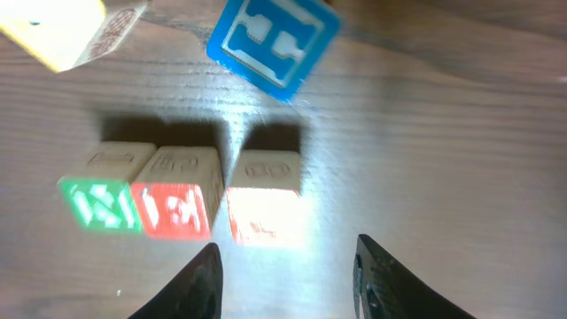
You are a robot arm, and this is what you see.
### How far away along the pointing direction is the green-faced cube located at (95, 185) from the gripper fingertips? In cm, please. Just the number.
3.0

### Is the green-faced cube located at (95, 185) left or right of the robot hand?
left

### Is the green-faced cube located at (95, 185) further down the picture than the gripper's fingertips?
no

